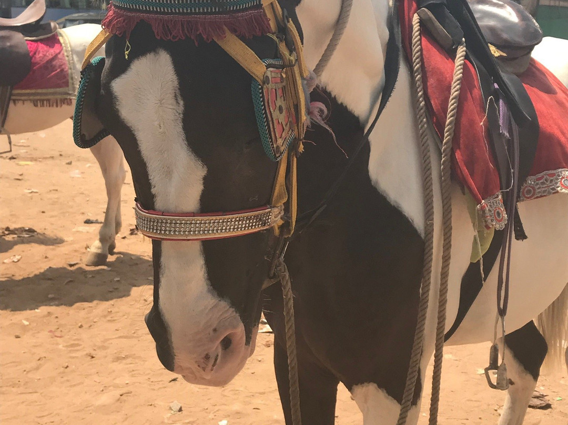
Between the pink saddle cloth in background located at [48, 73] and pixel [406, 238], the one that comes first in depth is pixel [406, 238].
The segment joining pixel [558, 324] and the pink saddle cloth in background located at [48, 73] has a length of 2.7 m.
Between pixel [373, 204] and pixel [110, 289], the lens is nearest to pixel [373, 204].
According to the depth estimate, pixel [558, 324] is 2.5 m from the camera.
